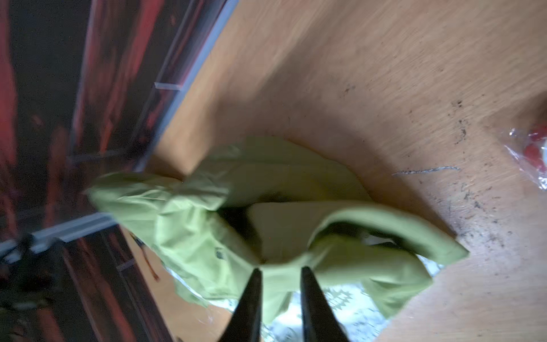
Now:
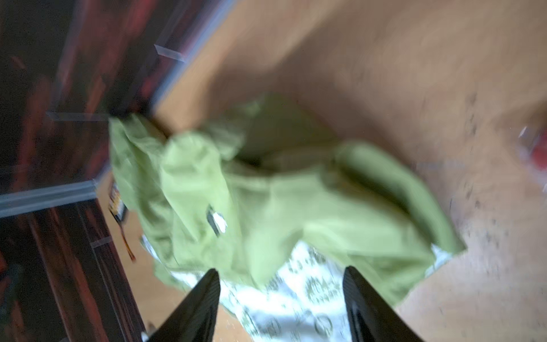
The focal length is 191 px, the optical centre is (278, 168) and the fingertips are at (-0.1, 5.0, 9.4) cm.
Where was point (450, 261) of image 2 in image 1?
[457, 263]
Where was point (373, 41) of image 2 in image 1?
[355, 54]
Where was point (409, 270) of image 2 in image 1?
[404, 288]
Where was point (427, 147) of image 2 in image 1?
[418, 154]
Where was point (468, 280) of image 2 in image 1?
[476, 282]
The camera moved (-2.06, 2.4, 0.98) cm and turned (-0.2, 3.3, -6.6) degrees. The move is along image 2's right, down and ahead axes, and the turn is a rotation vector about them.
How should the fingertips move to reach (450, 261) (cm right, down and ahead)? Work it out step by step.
Match in image 1: (457, 263)
Lens distortion: small
With the camera's turn undone = (457, 263) rotated by (0.2, -3.3, 6.6) degrees = (426, 276)
Shift in x = 426 − 450 = -24 px
Pixels from centre = 426 − 278 = 148 px
Depth = (focal length × move right − pixels from centre × move ahead) ÷ shift = (191 × (-2.06) − 148 × 0.98) ÷ (-24) = (-393.46 − 145.04) ÷ (-24) = -538.5 ÷ (-24) = 22.4 cm
Right of the camera ≈ 20.2 cm
Down from the camera ≈ 10.2 cm
From the fingertips = (right, down, depth) − fingertips = (20.2, 10.2, 22.4) − (-0.1, 5.0, 9.4) = (20.3, 5.2, 13.0) cm
Between the fingers? no
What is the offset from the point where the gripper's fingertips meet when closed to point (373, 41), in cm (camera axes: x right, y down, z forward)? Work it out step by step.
Match in image 1: (355, 54)
Lens distortion: small
With the camera's turn undone = (355, 54) rotated by (0.2, -3.3, 6.6) degrees = (355, 65)
Shift in y = 65 − 41 = 24 px
Pixels from centre = 65 − 168 = -103 px
Depth = (focal length × move down − pixels from centre × move ahead) ÷ shift = (191 × 2.4 − (-103) × 0.98) ÷ 24 = (458.4 − (-100.94)) ÷ 24 = 559.34 ÷ 24 = 23.3 cm
Right of the camera ≈ 11.6 cm
Down from the camera ≈ -14.5 cm
From the fingertips = (right, down, depth) − fingertips = (11.6, -14.5, 23.3) − (-0.1, 5.0, 9.4) = (11.7, -19.5, 13.9) cm
Between the fingers? no
